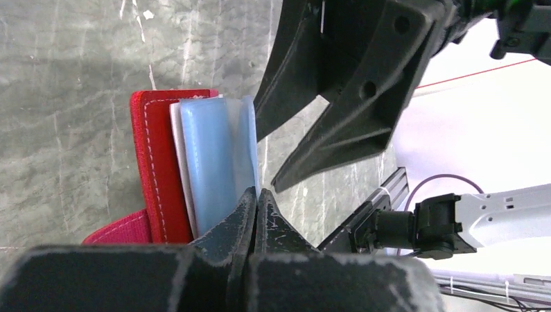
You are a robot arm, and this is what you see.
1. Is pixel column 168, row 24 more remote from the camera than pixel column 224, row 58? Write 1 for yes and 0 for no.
0
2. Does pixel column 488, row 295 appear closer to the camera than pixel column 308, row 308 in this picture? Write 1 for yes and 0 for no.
0
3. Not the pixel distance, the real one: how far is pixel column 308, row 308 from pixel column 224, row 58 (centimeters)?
A string stretched from pixel column 308, row 308 to pixel column 224, row 58 would measure 27.0 cm.
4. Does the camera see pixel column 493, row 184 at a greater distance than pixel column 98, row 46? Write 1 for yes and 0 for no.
1
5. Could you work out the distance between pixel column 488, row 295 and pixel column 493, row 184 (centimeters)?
The distance of pixel column 488, row 295 from pixel column 493, row 184 is about 25.9 cm.
